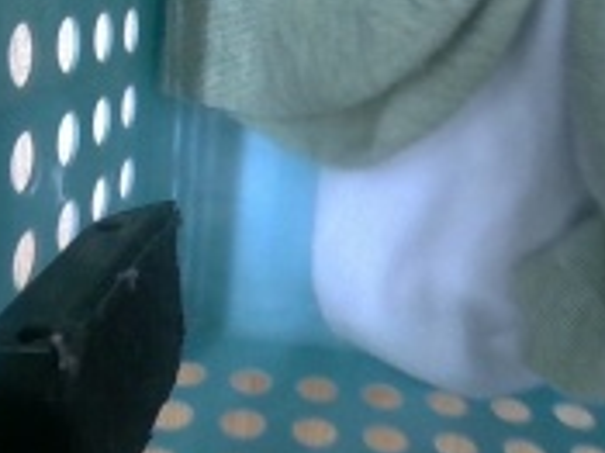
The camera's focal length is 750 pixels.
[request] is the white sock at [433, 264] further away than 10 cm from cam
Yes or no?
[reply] Yes.
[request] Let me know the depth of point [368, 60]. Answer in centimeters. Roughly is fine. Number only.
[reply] 14
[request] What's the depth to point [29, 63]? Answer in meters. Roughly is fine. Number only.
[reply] 0.11
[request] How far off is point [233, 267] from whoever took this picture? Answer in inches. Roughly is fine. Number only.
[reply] 7
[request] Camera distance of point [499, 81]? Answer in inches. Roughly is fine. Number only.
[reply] 6
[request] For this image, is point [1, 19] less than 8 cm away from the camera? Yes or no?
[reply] No.
